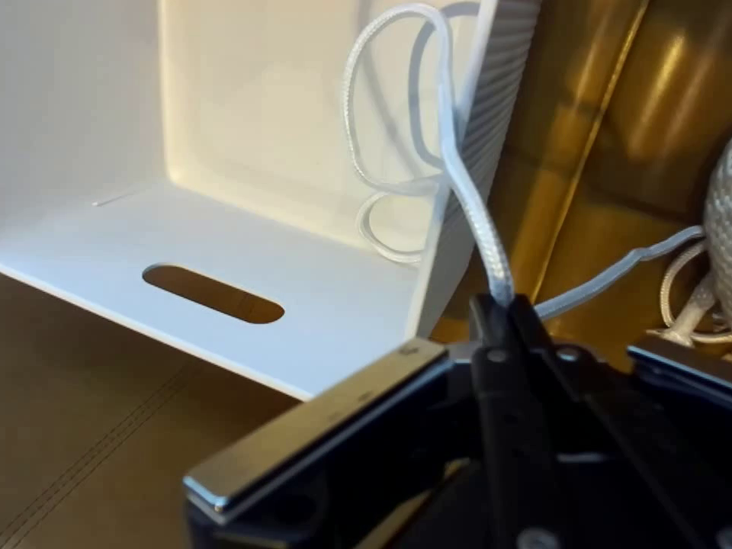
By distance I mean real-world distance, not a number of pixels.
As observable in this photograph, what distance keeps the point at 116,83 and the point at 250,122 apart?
0.095 meters

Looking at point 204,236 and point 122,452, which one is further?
point 204,236

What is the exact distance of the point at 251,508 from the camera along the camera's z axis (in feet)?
0.282

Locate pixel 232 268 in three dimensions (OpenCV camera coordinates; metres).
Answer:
(-0.090, -0.004, 0.388)

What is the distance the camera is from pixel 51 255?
0.371 meters

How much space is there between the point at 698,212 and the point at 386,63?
0.216 metres

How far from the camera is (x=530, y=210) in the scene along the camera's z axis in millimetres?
362

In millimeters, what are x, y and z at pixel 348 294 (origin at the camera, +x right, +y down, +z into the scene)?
(-12, 13, 374)

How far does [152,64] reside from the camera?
16.58 inches

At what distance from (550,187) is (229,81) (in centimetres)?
23.7

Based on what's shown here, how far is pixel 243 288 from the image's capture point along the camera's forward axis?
37.1 cm

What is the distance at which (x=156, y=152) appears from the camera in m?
0.453

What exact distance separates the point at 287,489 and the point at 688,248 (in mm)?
332

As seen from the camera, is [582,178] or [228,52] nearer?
[582,178]

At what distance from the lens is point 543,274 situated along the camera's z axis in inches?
14.89

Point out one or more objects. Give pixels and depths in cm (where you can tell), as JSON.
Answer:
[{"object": "white bin", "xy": [331, 305], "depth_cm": 36.3}, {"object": "thin white cord", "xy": [482, 221]}]

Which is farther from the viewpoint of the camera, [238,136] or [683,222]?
[238,136]

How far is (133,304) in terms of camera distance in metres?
0.338
